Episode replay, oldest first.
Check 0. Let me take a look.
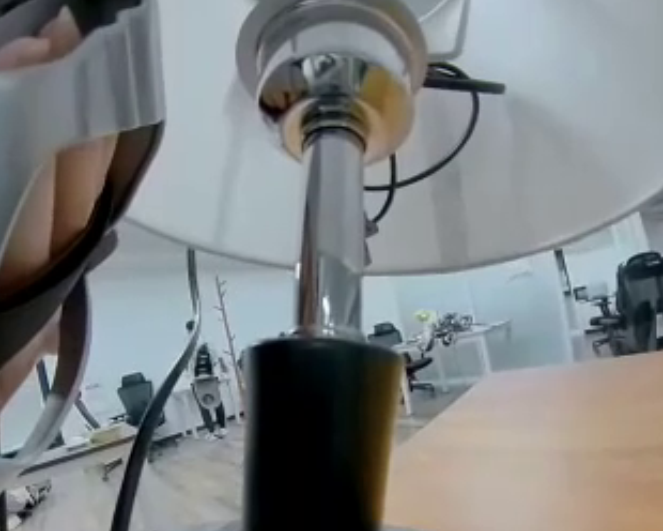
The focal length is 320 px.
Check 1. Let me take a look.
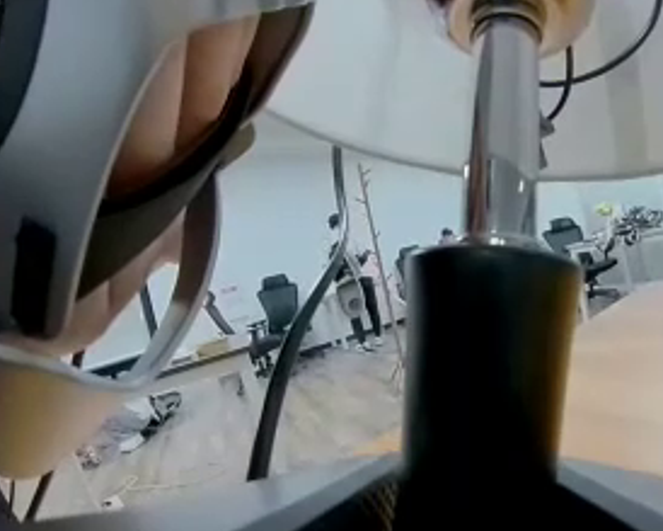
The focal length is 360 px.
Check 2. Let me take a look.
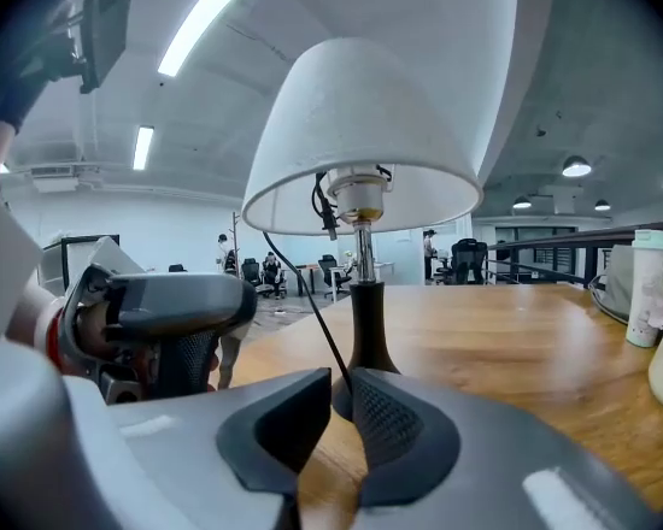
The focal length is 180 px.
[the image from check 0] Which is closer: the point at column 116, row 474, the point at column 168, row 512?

The point at column 168, row 512.

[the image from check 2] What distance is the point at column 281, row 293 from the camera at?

Around 4.54 metres.

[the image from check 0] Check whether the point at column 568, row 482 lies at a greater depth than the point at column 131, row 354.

No.

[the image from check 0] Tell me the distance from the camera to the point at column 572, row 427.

Around 0.34 metres.

